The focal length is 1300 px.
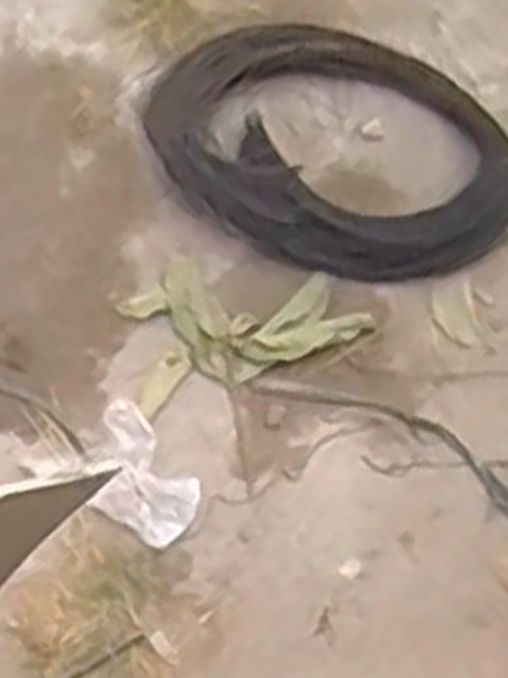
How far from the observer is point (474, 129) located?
5.102ft

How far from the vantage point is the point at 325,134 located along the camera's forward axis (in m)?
1.580

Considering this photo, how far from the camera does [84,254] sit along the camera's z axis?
1519 millimetres

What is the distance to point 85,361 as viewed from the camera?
148.0cm

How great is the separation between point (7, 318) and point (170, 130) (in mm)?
287

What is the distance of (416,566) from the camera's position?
1385 mm

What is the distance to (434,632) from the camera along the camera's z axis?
134.4 cm

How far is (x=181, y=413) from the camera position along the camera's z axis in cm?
146.4

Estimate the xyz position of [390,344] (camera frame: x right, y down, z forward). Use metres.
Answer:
(0.156, 0.008, 1.502)

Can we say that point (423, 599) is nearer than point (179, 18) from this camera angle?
Yes

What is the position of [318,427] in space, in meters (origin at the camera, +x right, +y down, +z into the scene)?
(0.072, 0.100, 1.464)

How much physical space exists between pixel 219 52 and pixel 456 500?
1.905 ft

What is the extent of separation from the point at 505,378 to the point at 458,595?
262 mm

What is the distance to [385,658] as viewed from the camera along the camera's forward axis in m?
1.342

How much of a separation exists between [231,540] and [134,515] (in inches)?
4.34

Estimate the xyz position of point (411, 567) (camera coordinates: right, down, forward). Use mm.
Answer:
(170, 245, 1385)

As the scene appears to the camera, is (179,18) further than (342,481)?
Yes

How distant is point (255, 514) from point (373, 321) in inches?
10.41

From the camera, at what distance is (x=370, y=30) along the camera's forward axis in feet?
5.101
